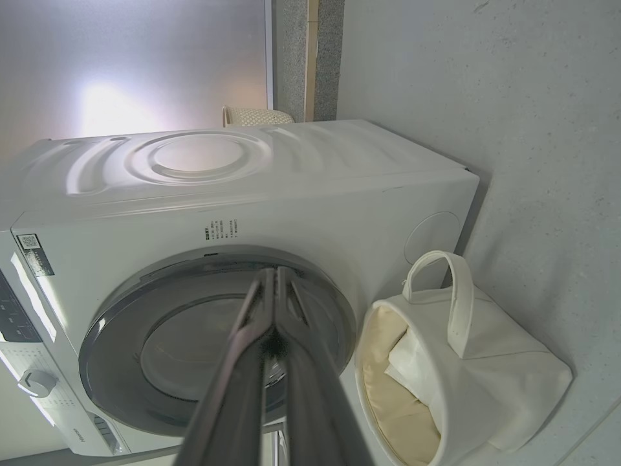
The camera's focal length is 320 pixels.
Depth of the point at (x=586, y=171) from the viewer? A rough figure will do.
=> About 42 cm
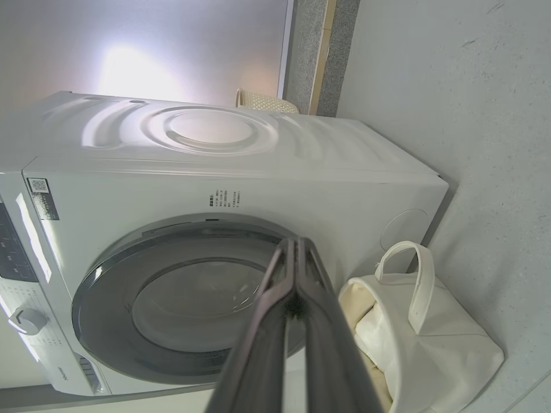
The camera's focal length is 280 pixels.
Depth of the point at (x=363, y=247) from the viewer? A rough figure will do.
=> About 58 cm
